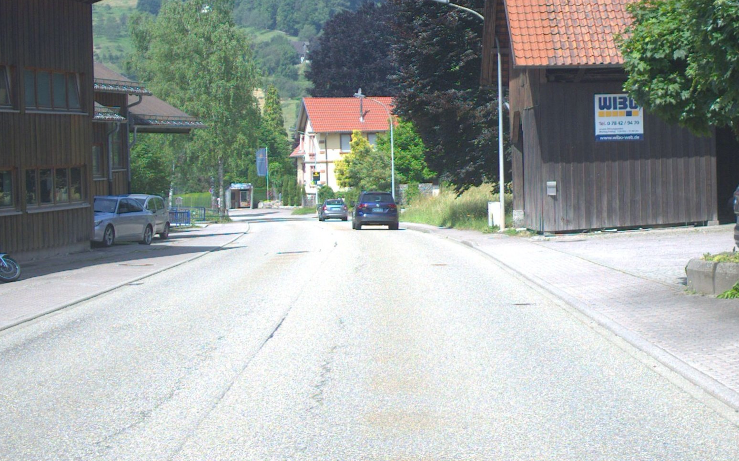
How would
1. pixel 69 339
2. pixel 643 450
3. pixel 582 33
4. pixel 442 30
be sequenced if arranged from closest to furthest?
pixel 643 450 < pixel 69 339 < pixel 582 33 < pixel 442 30

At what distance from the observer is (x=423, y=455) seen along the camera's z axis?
9421mm

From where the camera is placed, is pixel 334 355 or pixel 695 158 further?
pixel 695 158

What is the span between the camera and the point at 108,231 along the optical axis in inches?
1726

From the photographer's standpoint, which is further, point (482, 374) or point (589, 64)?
point (589, 64)

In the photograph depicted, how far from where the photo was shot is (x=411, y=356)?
49.3 ft

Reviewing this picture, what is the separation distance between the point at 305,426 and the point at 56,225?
30.7 metres

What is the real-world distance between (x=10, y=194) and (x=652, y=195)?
17.0 metres

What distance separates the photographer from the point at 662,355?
15.0 meters

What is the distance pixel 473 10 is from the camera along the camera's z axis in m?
58.2

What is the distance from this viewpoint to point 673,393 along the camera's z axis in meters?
12.3

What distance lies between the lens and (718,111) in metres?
19.5

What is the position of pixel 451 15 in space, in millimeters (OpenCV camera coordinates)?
(3032, -7881, 60078)

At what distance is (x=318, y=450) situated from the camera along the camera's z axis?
379 inches

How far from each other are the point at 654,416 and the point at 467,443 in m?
1.78

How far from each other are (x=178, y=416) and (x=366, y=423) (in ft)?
4.23

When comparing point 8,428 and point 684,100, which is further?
point 684,100

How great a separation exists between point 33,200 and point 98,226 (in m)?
4.03

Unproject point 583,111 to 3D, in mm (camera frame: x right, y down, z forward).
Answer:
(5762, -3189, 43831)

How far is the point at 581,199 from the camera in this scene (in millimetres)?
43984

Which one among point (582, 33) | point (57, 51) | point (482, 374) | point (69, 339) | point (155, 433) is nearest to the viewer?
point (155, 433)

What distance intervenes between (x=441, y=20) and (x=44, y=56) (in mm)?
22868

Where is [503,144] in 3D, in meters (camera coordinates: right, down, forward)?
(4.75, -3.01, 57.58)
